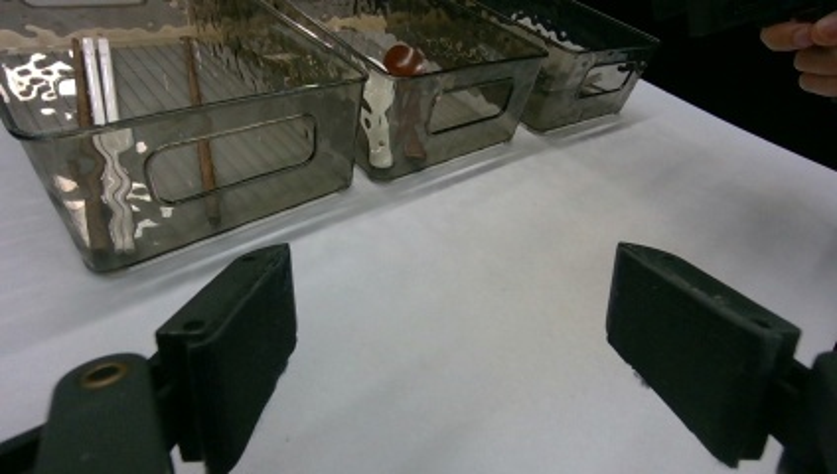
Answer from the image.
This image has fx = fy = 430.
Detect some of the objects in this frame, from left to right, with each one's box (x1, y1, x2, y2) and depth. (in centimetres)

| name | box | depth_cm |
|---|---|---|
| clear gray plastic bin | [0, 0, 365, 271] | 17.1 |
| brown stick | [71, 38, 111, 251] | 18.6 |
| white stick | [81, 38, 107, 124] | 34.3 |
| white stick | [99, 38, 118, 122] | 33.9 |
| brown stick | [182, 38, 221, 223] | 25.9 |
| clear gray plastic bin | [266, 0, 545, 180] | 30.7 |
| brown ball | [383, 43, 424, 77] | 40.1 |
| clear gray plastic bin | [460, 0, 659, 132] | 36.8 |

